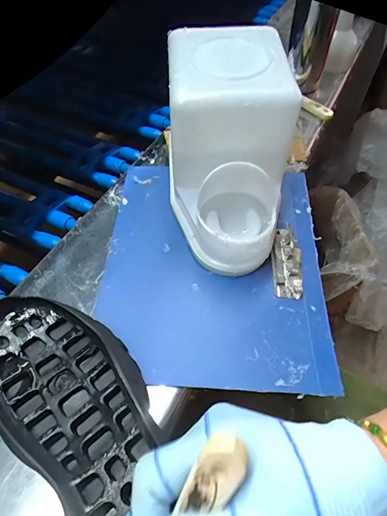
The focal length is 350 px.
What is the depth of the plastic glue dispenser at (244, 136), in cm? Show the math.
Opposite edges: (234, 27), (237, 276)
True span: about 28.9 cm
Span in the image = sqrt((237 - 234)^2 + (276 - 27)^2) = 249 px
Depth = focal length * true span / span in the image = 350 * 28.9 / 249 = 40.6 cm
